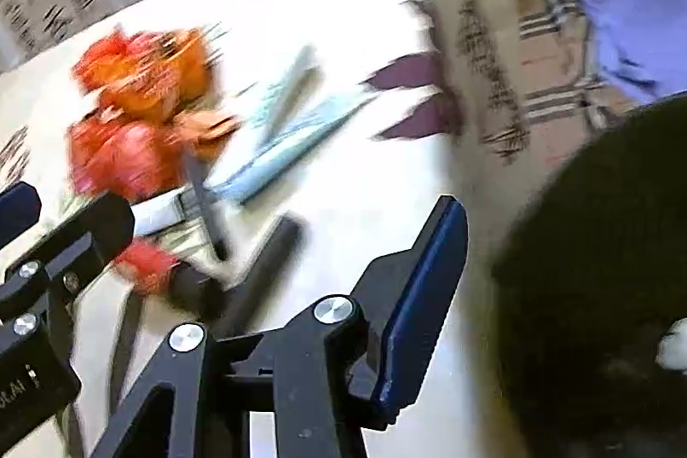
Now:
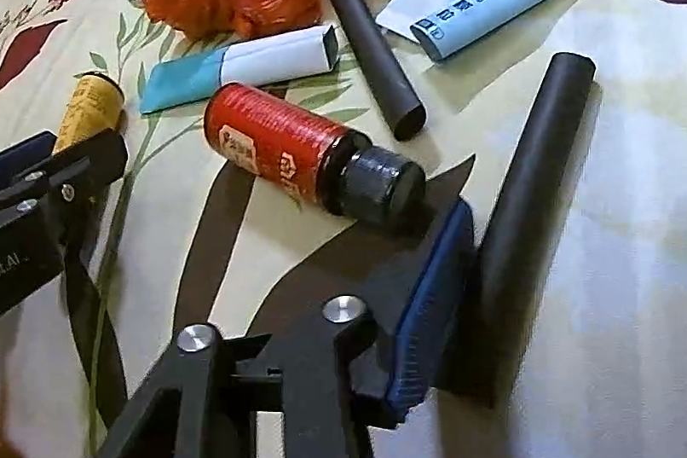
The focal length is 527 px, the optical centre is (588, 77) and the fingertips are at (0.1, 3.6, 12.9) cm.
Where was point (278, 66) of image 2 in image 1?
[152, 221]
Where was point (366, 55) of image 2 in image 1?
[199, 208]
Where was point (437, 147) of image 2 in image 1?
[236, 267]
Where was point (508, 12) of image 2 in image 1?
[276, 167]
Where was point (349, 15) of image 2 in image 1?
[191, 181]
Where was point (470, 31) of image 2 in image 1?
[253, 184]
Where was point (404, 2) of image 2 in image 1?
[223, 166]
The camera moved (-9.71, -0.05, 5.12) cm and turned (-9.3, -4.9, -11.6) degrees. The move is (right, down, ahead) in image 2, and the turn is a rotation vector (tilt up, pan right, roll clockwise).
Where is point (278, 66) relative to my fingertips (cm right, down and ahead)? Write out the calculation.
In image 1: (152, 221)
Lens distortion: too large to triangulate
Depth ≈ 15.2 cm
Right of the camera ≈ -10.2 cm
Down from the camera ≈ -0.4 cm
From the fingertips = (right, down, depth) - fingertips = (-10.2, -0.4, 15.2) - (0.1, 3.6, 12.9) = (-10.3, -4.0, 2.3) cm
Between the fingers? no
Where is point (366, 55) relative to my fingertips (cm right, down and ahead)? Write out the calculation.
In image 1: (199, 208)
Lens distortion: too large to triangulate
Depth ≈ 15.5 cm
Right of the camera ≈ -7.0 cm
Down from the camera ≈ -0.7 cm
From the fingertips = (right, down, depth) - fingertips = (-7.0, -0.7, 15.5) - (0.1, 3.6, 12.9) = (-7.1, -4.3, 2.6) cm
Between the fingers? no
